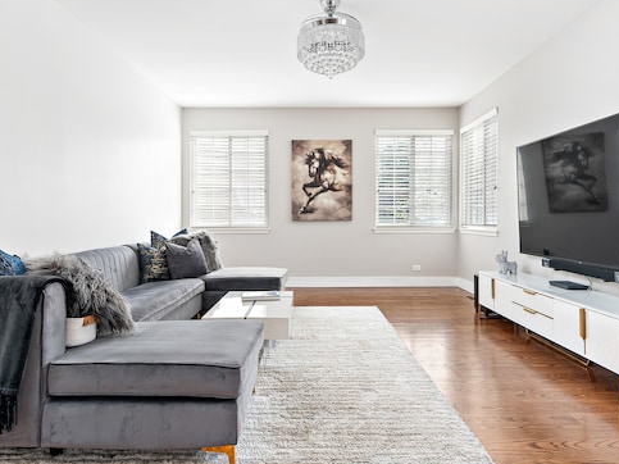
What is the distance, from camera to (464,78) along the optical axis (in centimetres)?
527

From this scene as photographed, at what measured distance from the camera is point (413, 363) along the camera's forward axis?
9.88 ft

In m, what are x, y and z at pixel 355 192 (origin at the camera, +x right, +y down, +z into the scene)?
(0.70, -0.59, 6.62)

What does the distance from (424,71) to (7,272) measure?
4.47 meters

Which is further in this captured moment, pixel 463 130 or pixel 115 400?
pixel 463 130

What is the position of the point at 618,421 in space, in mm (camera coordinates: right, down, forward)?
(1571, 962, 2165)

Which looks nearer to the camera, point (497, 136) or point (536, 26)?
point (536, 26)

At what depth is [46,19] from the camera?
336 centimetres

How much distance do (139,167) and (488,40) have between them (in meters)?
3.94

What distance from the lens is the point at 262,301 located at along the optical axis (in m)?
3.52

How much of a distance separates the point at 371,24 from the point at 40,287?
10.9ft

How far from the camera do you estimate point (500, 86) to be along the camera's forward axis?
5.17 m

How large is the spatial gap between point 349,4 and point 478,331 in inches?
119

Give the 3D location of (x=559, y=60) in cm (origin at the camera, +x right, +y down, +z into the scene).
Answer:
(225, -153, 393)

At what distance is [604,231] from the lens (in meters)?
3.03

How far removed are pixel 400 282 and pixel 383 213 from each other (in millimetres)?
1087

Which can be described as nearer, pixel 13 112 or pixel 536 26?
pixel 13 112

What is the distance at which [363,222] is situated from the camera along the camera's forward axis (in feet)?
21.7

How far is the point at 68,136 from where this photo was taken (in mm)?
3651

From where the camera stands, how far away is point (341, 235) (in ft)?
21.8

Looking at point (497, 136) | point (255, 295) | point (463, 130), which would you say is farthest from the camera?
point (463, 130)

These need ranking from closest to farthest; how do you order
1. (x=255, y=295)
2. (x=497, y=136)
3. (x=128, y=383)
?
(x=128, y=383), (x=255, y=295), (x=497, y=136)

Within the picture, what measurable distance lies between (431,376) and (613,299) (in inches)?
53.0
